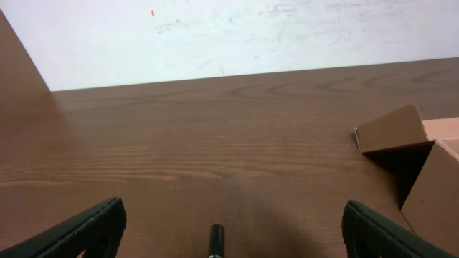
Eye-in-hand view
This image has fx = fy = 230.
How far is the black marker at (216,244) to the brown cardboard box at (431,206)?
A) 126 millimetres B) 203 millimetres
B) 203 millimetres
